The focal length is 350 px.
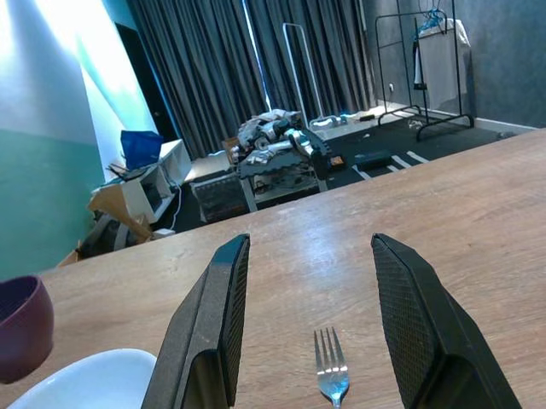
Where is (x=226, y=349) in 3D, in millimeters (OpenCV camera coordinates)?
(-9, 30, 68)

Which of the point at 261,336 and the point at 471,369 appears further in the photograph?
the point at 261,336

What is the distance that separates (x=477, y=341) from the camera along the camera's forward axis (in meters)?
0.07

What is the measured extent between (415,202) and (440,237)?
105 millimetres

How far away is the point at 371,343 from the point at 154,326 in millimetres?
238

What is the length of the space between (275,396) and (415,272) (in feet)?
0.72

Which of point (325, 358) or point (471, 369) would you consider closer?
point (471, 369)

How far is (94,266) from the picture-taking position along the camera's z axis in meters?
0.60

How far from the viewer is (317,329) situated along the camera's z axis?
30.8cm

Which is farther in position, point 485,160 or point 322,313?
point 485,160

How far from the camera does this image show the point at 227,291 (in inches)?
3.06

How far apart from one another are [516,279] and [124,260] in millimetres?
548

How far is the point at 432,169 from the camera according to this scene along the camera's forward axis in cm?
57.4

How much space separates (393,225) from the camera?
0.44 m

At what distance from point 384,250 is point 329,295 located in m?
0.27

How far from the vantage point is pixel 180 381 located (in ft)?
0.20

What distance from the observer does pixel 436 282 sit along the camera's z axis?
0.260ft

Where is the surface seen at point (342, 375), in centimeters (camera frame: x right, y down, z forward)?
(5.1, 13.1, 25.6)

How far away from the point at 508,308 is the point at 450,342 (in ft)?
0.86

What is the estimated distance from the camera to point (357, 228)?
461 mm

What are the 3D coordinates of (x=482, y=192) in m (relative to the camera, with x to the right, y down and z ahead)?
(0.277, -0.009, 0.460)

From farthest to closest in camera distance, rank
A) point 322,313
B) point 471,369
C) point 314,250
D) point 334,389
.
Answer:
point 314,250
point 322,313
point 334,389
point 471,369

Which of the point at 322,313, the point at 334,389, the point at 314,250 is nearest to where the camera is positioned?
the point at 334,389
